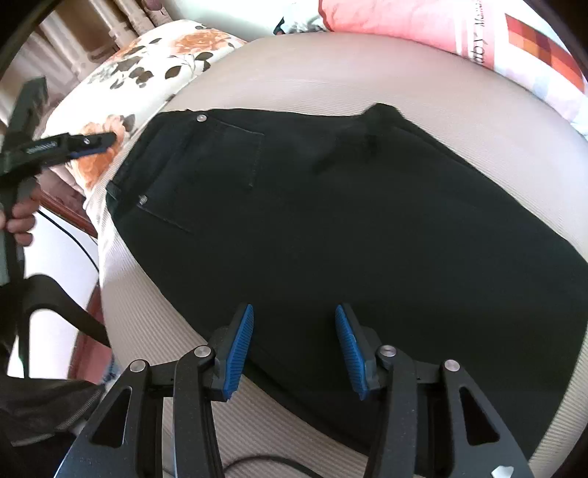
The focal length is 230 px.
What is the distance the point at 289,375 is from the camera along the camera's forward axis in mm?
120

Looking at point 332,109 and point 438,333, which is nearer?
point 438,333

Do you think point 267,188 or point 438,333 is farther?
point 267,188

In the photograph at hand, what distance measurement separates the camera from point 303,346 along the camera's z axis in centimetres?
12.5

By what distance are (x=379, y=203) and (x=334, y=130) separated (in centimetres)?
7.9

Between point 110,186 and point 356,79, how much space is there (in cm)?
34.1

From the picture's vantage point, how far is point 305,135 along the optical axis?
0.174 m

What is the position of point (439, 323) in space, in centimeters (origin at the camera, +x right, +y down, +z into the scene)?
(8.6, 4.4, 10.8)

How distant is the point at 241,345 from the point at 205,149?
18.8cm

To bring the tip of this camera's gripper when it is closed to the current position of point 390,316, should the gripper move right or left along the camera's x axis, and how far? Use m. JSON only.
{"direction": "right", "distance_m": 0.055}

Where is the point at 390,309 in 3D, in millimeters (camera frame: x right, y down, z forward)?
(56, 34, 120)

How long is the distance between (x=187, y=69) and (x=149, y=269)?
53.1cm

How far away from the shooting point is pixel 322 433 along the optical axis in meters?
0.106

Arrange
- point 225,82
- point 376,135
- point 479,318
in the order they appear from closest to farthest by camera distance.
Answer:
point 479,318 < point 376,135 < point 225,82

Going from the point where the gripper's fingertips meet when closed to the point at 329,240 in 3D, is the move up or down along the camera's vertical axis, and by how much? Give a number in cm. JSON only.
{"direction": "up", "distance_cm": 4.2}

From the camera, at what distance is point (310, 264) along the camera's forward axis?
0.140 metres

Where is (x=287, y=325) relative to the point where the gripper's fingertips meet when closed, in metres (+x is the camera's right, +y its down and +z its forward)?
(-0.004, 0.009, 0.002)

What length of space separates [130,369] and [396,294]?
0.138 m

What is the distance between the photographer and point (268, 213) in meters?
0.159

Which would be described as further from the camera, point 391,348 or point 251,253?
point 251,253

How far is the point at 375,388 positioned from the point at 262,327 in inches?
3.34

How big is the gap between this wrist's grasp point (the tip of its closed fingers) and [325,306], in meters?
0.018

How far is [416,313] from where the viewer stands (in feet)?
0.376

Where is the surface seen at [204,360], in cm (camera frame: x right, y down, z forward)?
(-3.2, 4.1, 7.2)

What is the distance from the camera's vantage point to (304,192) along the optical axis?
0.157m

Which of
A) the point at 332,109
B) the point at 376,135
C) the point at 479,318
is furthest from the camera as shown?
the point at 332,109

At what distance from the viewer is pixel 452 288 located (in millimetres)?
112
